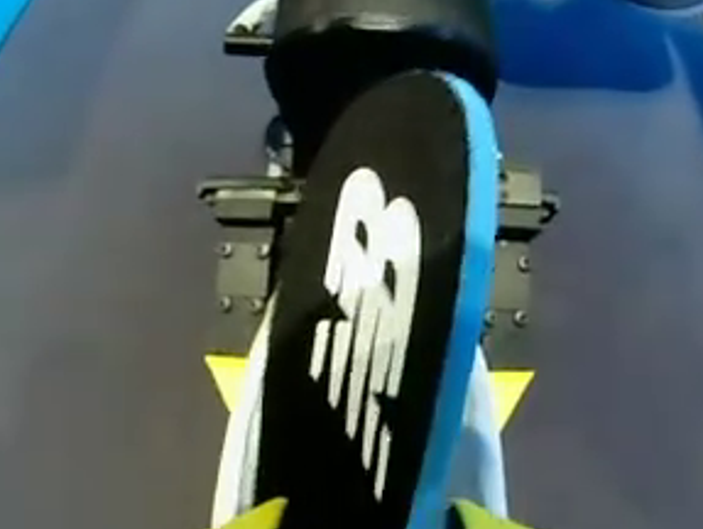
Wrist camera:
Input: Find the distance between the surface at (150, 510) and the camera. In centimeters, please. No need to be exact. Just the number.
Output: 21
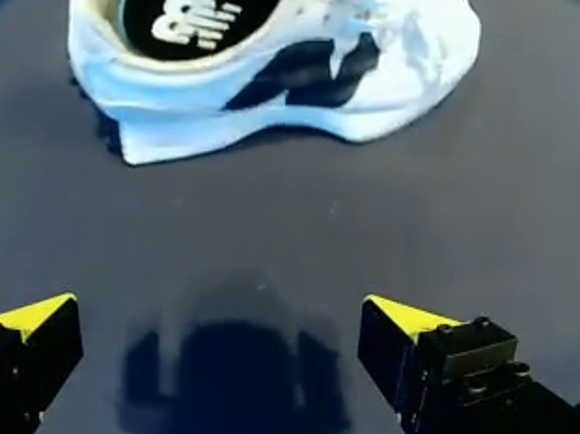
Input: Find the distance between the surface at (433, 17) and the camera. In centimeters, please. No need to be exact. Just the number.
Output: 22
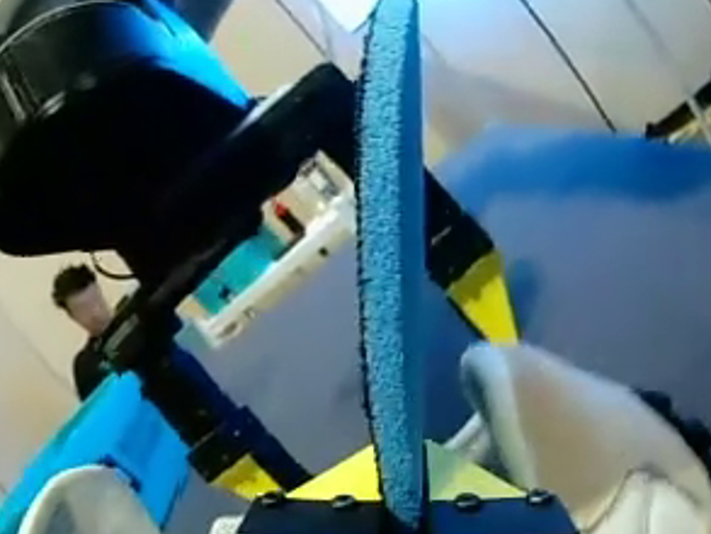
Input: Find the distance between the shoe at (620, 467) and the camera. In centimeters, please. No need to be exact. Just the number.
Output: 8
